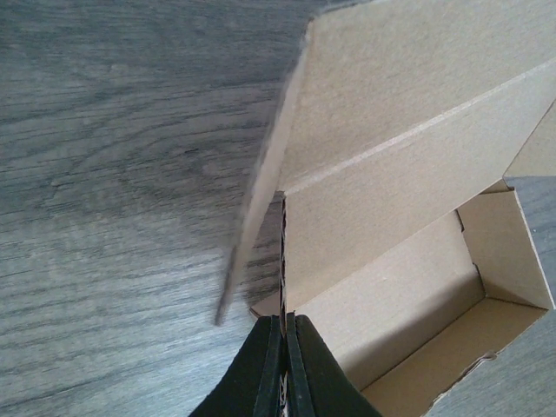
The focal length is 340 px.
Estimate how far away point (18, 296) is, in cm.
17.3
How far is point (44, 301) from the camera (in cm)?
17.7
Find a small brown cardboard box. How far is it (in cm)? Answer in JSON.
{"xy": [415, 102], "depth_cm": 9.2}
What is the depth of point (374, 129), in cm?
8.9
